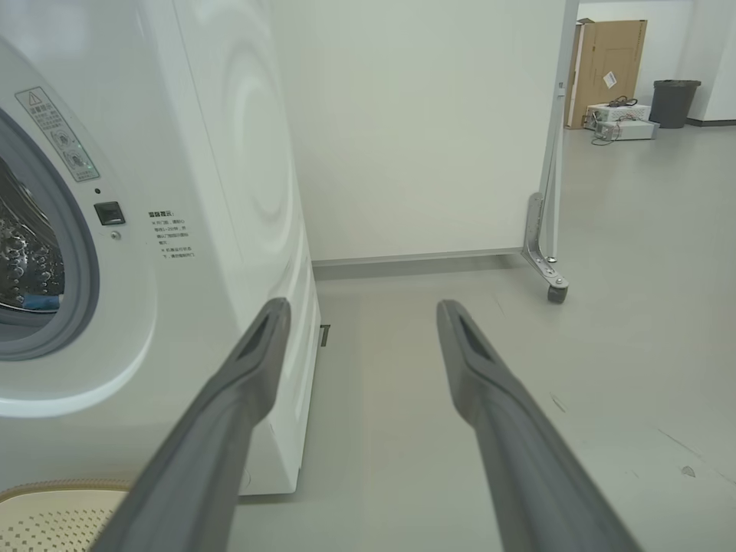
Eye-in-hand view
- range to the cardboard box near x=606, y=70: 246.8 cm
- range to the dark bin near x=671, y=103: 234.4 cm
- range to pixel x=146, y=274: 33.7 cm
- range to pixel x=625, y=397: 66.3 cm
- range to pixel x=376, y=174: 88.0 cm
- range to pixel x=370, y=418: 65.1 cm
